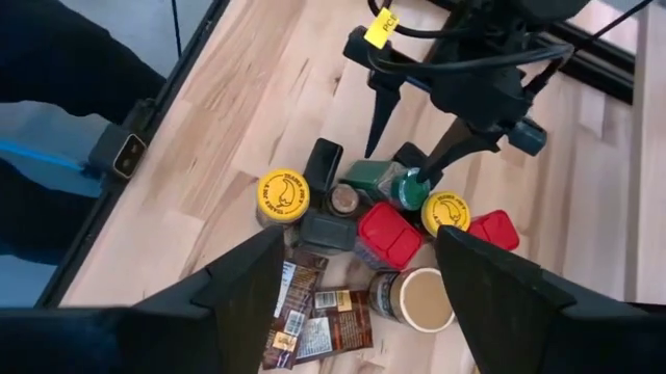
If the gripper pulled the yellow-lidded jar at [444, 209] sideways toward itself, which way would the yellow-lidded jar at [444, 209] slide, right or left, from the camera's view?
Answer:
left
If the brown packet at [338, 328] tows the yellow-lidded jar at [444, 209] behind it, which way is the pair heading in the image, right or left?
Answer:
left
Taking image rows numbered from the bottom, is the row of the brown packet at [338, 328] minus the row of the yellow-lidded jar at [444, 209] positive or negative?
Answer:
negative
